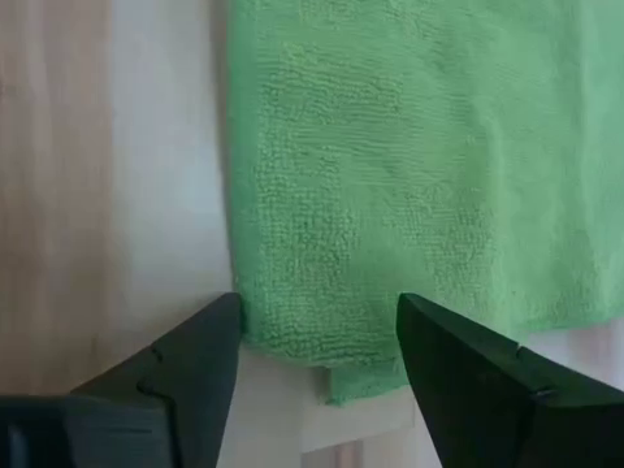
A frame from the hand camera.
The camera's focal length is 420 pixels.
distance camera the spot at pixel 388,72
(in centimetres)
Answer: 13.0 cm
As seen in the photo, which lies farther from the camera: the spot at pixel 388,312 or the spot at pixel 156,247?
Answer: The spot at pixel 388,312
Please report the distance between the lens and the spot at pixel 251,224. (in centimetres)
Answer: 11.1 cm
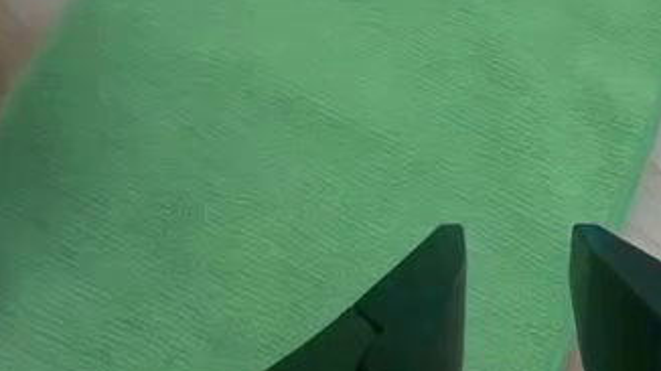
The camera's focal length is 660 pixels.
distance camera the spot at pixel 505,7
(in centimetres)
Answer: 22.6 cm
Please report the distance between the lens and the spot at pixel 345,116. (in centimetres)
Answer: 22.7 cm
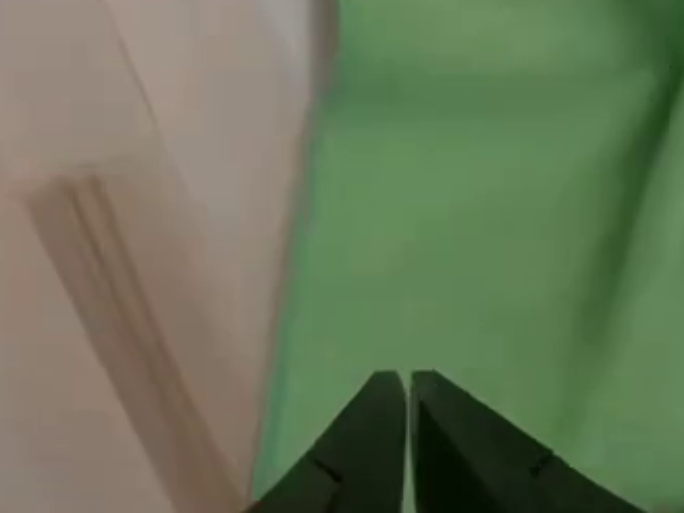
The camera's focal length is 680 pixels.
distance camera the spot at pixel 229,457
(in centimetres)
Answer: 20.4 cm
Please report the distance between the lens and the spot at pixel 591,100. (in centimetres)
Answer: 22.0 cm
